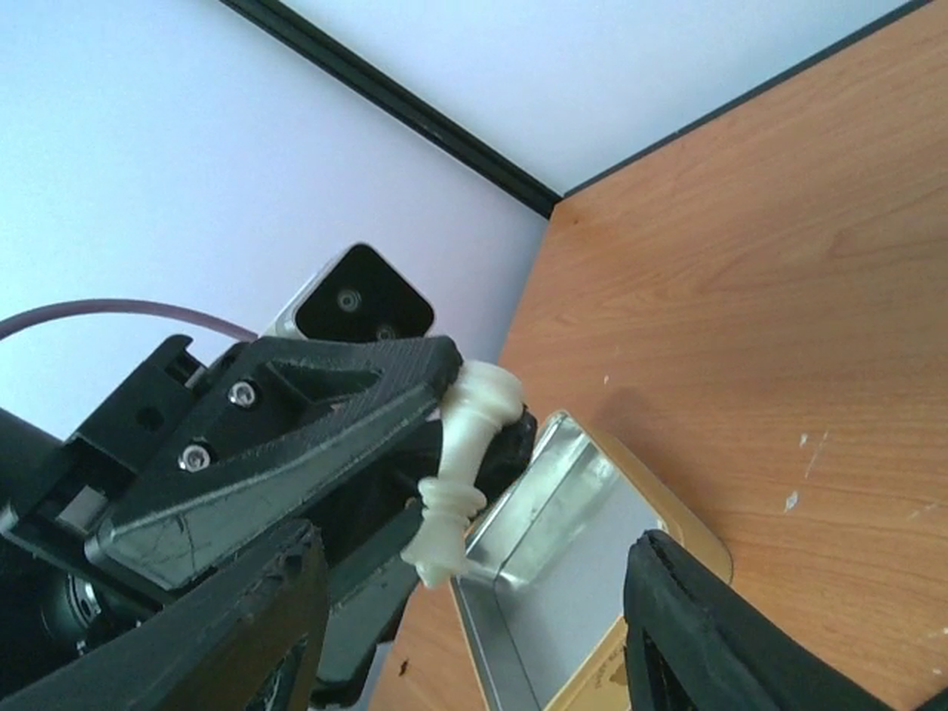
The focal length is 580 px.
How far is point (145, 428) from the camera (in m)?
0.149
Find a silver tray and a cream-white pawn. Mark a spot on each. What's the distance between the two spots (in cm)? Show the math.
Silver tray: at (541, 588), depth ≈ 48.4 cm
Cream-white pawn: at (482, 403), depth ≈ 10.9 cm
Difference across the image ≈ 19.6 cm
Depth difference = 48.4 - 10.9 = 37.5 cm
Distance = √(difference across the image² + depth difference²) = √(19.6² + 37.5²) = 42.3 cm
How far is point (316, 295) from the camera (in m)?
0.192
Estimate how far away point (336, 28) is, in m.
0.710
